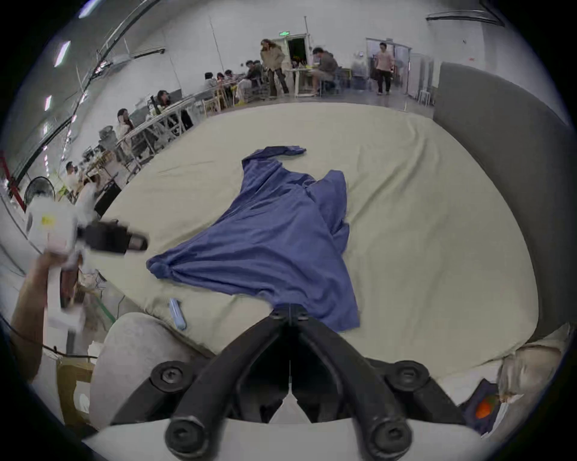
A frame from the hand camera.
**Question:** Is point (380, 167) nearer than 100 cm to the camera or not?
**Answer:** yes

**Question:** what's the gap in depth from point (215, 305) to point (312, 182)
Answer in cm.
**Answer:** Taking point (215, 305) as the reference, point (312, 182) is farther away by 13.7 cm.

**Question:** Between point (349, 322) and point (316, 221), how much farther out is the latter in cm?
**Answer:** Compared with point (349, 322), point (316, 221) is farther from the lens by 9.6 cm.

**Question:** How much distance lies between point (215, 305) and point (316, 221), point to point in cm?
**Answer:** As the crow flies, point (215, 305) to point (316, 221) is 25.3 cm.

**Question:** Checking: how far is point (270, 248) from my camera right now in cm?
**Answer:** Point (270, 248) appears at a camera distance of 30.9 cm.

